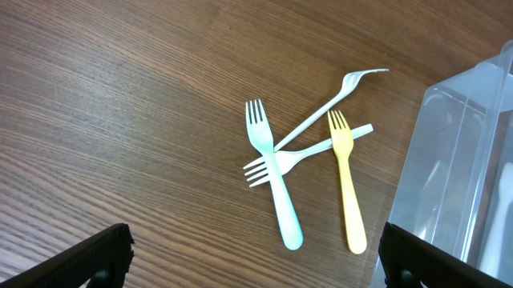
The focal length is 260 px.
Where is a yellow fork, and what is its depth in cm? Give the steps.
Pixel: (339, 127)
Opposite edges: (337, 111), (360, 252)
Apparent span = sqrt((360 - 337)^2 + (252 - 111)^2) = 143 px
Physical span: about 15.7 cm
Depth = focal length * physical span / apparent span = 260 * 15.7 / 143 = 28.5 cm
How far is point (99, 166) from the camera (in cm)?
23.9
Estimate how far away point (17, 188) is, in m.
0.223
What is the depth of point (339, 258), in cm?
27.9
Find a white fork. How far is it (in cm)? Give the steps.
Pixel: (257, 124)
Opposite edges: (250, 102), (295, 249)
Apparent span = sqrt((295 - 250)^2 + (249 - 102)^2) = 154 px
Physical span: about 15.8 cm
Depth = focal length * physical span / apparent span = 260 * 15.8 / 154 = 26.7 cm
